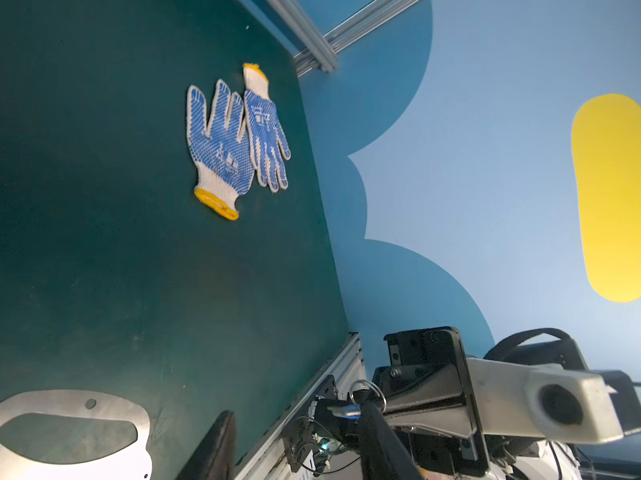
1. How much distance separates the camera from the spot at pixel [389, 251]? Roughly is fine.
73 cm
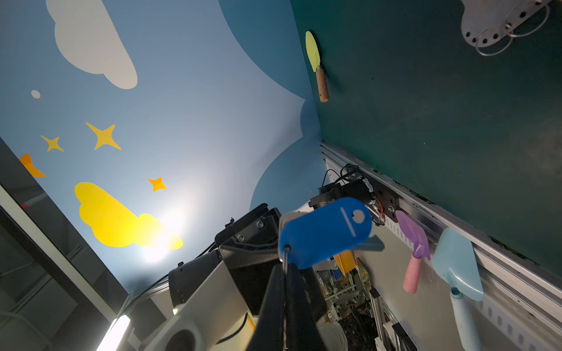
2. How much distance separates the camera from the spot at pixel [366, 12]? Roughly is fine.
31 cm
